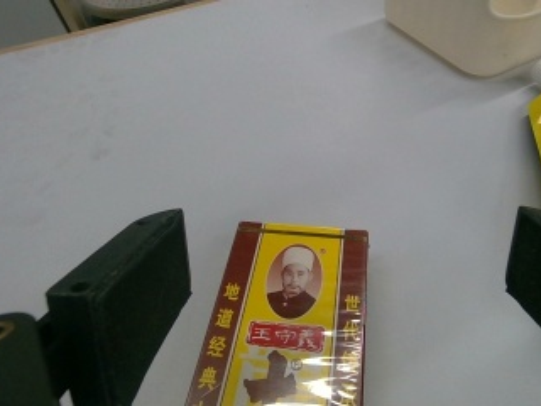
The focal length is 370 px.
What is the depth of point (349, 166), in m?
0.218
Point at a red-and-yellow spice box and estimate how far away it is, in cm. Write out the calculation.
Pixel: (289, 327)
Edge pixels: (214, 313), (364, 319)
Span in the image = sqrt((364 - 214)^2 + (319 - 313)^2) = 150 px
Physical span: about 5.6 cm
Depth = focal length * physical span / span in the image = 370 * 5.6 / 150 = 13.8 cm
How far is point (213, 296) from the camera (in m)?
0.168
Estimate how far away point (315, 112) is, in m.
0.252
